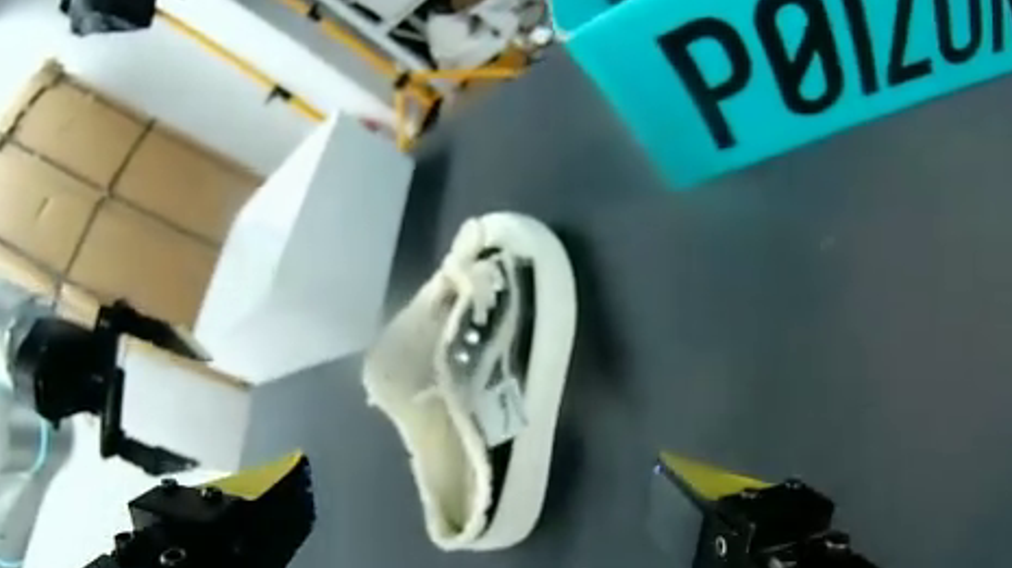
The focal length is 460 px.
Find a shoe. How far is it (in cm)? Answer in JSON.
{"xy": [466, 368], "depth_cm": 28.3}
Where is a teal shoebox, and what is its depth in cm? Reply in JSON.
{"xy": [775, 20], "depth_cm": 18.0}
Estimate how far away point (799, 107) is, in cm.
22.7
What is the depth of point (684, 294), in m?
0.285
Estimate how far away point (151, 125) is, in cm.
134.0
